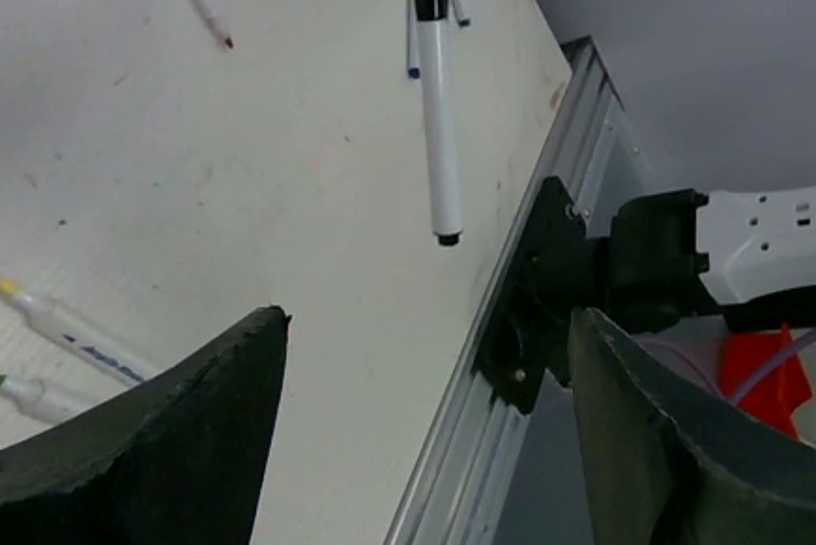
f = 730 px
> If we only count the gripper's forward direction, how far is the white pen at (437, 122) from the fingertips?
0.066 metres
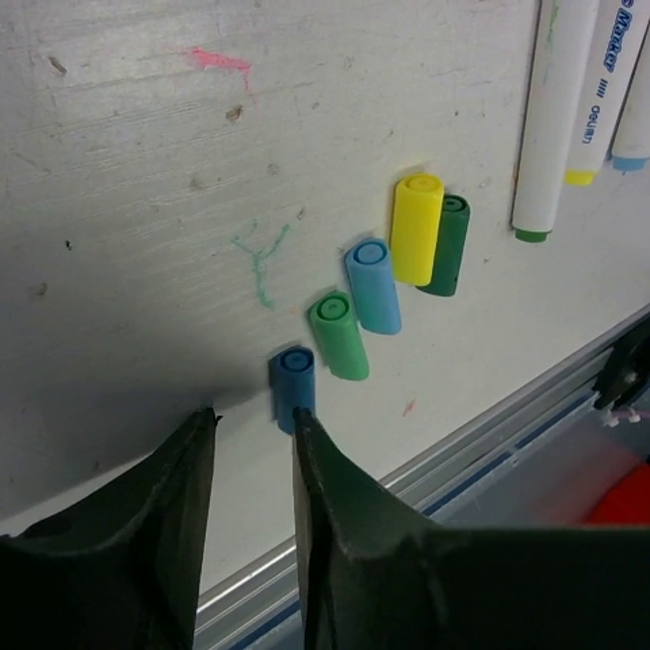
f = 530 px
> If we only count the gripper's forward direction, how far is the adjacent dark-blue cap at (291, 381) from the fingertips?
0.007 metres
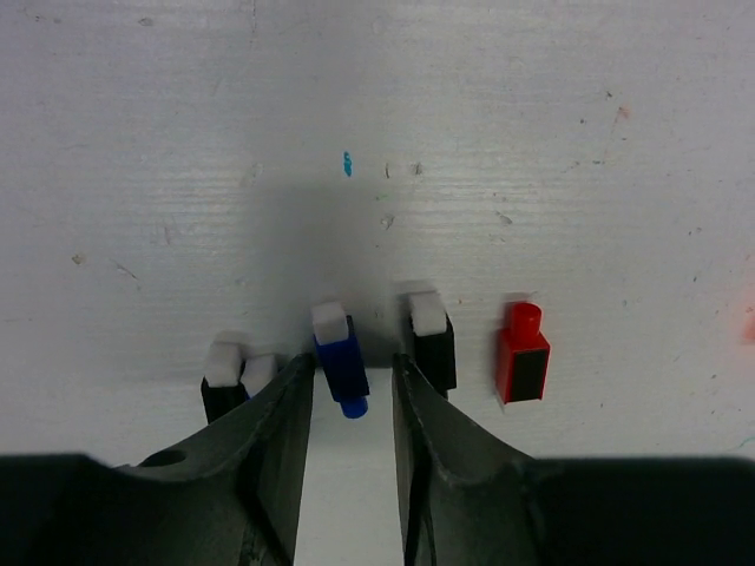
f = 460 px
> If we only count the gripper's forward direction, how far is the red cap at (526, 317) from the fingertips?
0.006 metres
